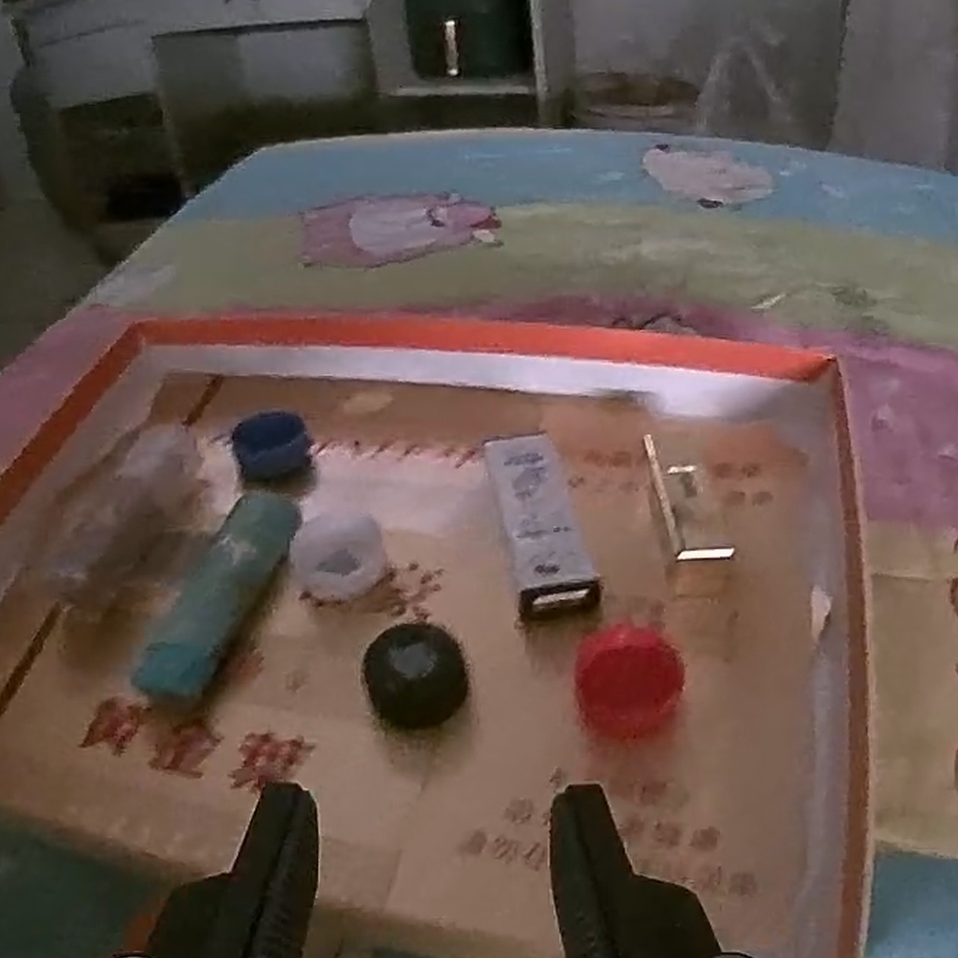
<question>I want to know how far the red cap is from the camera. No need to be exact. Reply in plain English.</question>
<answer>It's 0.24 m away.</answer>
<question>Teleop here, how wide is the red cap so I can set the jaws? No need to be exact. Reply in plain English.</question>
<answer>That'd be about 0.03 m.</answer>
